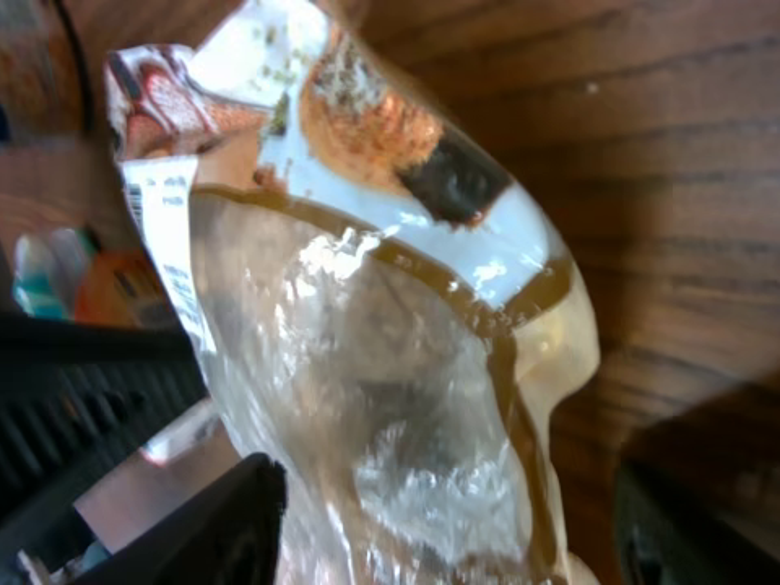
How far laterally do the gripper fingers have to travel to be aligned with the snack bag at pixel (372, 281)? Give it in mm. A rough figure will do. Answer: 13 to the left
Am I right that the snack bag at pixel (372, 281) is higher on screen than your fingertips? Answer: yes
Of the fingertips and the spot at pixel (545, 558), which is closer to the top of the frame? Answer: the fingertips
